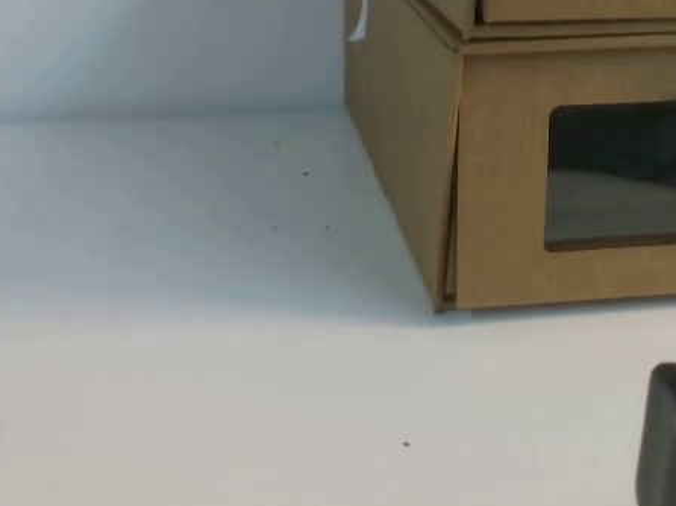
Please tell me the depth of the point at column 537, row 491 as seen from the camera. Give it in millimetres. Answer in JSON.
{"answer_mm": 391}
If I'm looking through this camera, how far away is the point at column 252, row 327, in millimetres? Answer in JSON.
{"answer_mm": 505}
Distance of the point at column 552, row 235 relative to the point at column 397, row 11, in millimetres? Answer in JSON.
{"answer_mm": 177}
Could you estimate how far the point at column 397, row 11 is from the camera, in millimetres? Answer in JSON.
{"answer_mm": 577}
